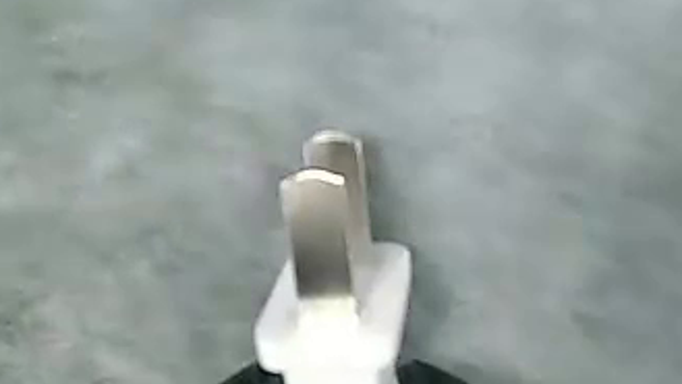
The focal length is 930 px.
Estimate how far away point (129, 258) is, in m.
0.120
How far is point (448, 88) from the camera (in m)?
0.111
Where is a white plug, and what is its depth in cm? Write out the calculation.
Pixel: (330, 326)
Endpoints: (258, 351), (397, 360)
Size in the image = √((397 − 258)² + (360 − 351)²) = 139 px
Actual size ≈ 1.6 cm
Distance = focal length × actual size ÷ size in the image = 930 × 1.6 ÷ 139 = 10.7 cm
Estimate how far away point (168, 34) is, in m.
0.106
